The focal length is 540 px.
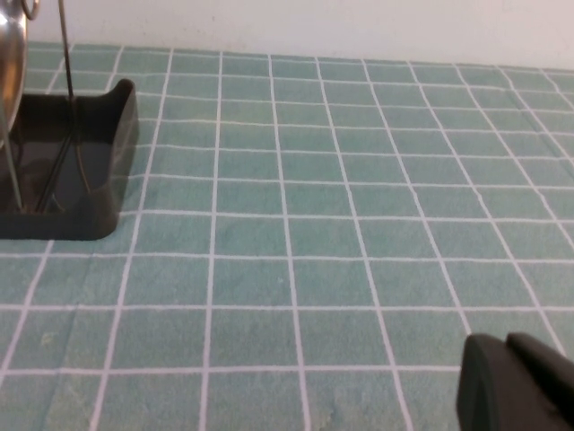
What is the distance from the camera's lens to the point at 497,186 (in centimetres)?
40.7

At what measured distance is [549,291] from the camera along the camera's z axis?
0.328 metres

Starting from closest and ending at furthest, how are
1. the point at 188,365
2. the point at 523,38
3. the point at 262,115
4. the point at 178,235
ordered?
the point at 188,365 → the point at 178,235 → the point at 262,115 → the point at 523,38

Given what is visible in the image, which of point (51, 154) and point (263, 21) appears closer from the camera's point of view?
point (51, 154)

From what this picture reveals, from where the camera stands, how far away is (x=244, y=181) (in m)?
0.385

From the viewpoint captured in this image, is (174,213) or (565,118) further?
(565,118)

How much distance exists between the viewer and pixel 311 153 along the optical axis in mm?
420

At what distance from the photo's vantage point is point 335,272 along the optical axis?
32.4cm

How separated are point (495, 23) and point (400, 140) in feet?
0.676

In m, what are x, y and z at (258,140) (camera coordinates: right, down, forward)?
(-0.021, -0.069, 0.428)

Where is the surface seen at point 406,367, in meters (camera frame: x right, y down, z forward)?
(0.062, 0.071, 0.279)

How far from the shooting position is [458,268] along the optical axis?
336mm

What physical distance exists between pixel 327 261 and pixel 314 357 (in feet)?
0.233

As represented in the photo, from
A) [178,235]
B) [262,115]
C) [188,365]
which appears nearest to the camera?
[188,365]

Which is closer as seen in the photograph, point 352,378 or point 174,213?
point 352,378

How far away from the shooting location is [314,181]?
0.392 metres

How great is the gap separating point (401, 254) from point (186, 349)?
14.6 centimetres

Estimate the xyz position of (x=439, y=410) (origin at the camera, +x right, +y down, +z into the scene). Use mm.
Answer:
(73, 88, 262)

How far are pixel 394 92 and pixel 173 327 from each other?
0.327 m

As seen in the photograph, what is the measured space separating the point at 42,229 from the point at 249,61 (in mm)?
289

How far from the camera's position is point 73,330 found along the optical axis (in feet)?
0.910

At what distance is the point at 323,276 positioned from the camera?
322mm

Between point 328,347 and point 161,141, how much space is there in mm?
218
